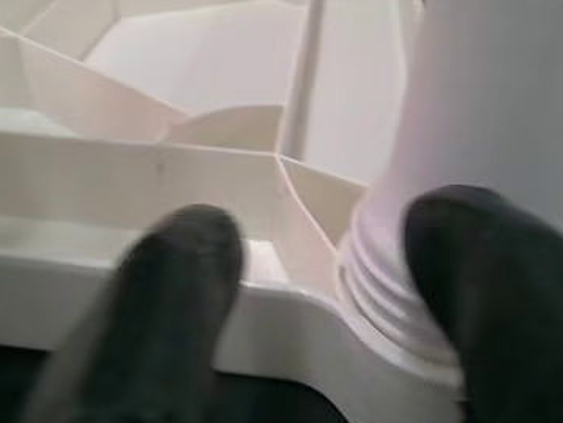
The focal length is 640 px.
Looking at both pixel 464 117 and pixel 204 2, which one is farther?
pixel 204 2

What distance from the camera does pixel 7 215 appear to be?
15.9 centimetres

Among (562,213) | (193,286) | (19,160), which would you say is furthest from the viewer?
(19,160)

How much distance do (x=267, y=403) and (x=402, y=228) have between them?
5.5 cm

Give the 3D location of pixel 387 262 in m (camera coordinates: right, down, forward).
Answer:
(0.018, 0.009, 0.111)

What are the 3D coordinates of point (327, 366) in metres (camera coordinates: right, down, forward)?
(0.009, 0.031, 0.131)

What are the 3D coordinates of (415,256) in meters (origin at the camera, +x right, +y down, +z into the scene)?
(0.020, 0.007, 0.097)

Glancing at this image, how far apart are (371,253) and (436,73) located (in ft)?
0.111

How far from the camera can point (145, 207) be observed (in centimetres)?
14.9

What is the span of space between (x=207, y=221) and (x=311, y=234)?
0.139 feet

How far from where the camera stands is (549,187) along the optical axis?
10.1 cm

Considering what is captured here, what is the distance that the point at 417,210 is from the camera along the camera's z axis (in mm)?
100

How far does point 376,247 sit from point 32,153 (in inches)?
3.41

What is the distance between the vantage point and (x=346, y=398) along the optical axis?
130mm

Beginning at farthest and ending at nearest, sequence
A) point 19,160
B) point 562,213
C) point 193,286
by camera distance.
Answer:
point 19,160 → point 562,213 → point 193,286

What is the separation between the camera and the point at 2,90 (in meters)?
0.210

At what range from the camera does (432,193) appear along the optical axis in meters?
0.100

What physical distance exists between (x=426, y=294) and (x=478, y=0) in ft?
0.141

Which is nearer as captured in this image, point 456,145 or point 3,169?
point 456,145

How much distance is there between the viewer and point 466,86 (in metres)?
0.093

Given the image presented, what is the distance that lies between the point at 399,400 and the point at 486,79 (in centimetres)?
6.0

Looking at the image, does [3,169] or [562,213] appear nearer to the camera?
[562,213]

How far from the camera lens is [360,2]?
301 millimetres
